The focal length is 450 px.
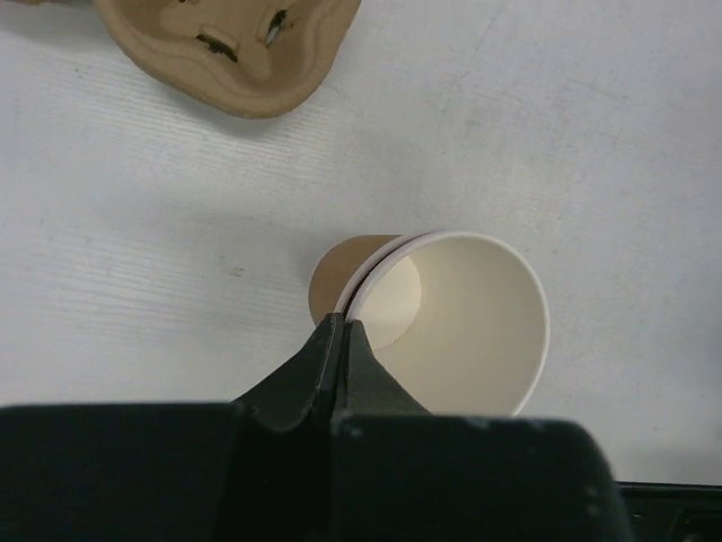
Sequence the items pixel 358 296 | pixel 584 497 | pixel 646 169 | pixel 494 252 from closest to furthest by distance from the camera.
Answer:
pixel 584 497 → pixel 358 296 → pixel 494 252 → pixel 646 169

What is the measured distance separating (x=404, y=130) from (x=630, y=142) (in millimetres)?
183

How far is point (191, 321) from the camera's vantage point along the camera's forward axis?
0.916ft

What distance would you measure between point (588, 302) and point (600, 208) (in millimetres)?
75

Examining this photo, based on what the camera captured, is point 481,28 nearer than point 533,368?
No

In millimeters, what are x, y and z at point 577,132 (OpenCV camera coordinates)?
(159, -104, 321)

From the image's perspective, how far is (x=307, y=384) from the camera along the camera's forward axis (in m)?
0.088

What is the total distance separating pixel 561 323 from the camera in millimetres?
354

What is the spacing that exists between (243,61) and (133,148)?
80 millimetres

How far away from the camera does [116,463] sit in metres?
0.031

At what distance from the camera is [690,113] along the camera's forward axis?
0.343 metres

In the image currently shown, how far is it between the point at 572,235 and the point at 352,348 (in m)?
0.286

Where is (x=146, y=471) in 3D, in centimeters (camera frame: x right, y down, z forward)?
(-1.5, 1.3, 3.0)

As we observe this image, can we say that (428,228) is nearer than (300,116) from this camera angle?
No

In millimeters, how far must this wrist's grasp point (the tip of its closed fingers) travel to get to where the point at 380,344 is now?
96

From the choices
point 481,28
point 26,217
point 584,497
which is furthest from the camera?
point 481,28

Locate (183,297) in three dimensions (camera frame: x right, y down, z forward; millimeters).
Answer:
(-109, 13, 275)

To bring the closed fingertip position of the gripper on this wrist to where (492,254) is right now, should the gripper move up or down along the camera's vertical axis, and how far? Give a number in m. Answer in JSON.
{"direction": "up", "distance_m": 0.026}

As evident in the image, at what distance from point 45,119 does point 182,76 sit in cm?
10.2

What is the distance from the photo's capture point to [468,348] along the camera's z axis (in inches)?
8.24

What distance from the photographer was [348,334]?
12.5cm

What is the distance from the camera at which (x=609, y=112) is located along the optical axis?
324 mm

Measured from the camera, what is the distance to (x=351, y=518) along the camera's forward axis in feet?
0.094

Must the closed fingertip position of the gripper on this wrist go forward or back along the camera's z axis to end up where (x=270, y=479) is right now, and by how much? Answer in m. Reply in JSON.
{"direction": "back", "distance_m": 0.099}

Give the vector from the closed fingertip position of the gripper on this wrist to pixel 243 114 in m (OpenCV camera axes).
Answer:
(-0.049, -0.092, 0.055)

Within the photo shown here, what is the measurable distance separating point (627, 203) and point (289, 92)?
0.284 m
